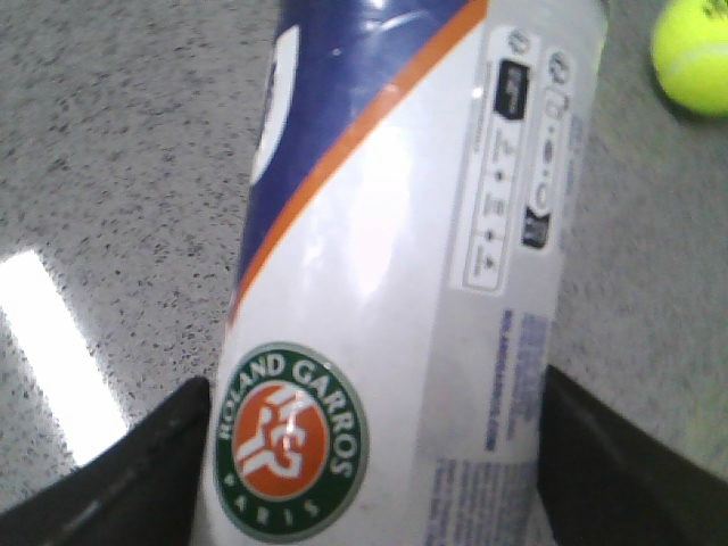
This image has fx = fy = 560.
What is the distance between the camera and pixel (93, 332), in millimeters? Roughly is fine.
Roughly 254 millimeters.

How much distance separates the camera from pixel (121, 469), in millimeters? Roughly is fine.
Roughly 80 millimeters.

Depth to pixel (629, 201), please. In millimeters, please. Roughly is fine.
Roughly 324 millimeters.

